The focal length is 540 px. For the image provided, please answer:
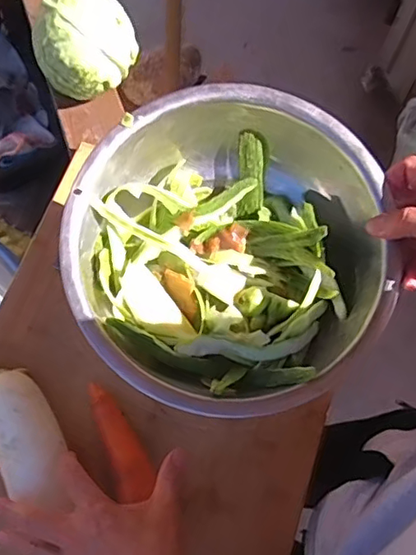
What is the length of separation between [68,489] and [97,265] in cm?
18.1

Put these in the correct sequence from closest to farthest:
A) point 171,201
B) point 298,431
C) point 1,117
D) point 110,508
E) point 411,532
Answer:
point 411,532 → point 110,508 → point 171,201 → point 298,431 → point 1,117

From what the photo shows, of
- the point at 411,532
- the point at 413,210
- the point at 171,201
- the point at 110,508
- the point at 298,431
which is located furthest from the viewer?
the point at 298,431

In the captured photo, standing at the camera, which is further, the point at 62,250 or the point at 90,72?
the point at 90,72

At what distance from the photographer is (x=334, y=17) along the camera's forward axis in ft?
6.216

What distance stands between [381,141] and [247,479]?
1.762 meters

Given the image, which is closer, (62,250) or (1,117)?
(62,250)

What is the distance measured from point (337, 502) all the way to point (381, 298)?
0.669 ft

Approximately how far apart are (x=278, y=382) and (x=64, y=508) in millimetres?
193

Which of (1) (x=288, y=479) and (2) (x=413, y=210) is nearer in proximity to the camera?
(2) (x=413, y=210)

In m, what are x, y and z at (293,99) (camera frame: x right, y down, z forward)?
(0.066, -0.137, 0.454)

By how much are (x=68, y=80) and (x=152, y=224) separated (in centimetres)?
27.9

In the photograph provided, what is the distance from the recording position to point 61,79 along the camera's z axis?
64.7 cm

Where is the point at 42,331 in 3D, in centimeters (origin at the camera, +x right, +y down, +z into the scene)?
(-17.6, 5.8, 55.4)

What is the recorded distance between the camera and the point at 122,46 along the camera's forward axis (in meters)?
0.660

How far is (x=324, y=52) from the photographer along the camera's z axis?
6.293 ft

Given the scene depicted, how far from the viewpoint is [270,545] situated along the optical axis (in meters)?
0.477

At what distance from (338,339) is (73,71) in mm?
431

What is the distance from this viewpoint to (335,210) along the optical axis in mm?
481

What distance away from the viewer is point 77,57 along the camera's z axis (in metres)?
0.622

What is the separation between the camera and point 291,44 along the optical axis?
6.268 ft

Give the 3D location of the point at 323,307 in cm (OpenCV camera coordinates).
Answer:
(9.3, 2.7, 44.9)

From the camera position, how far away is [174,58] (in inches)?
44.34
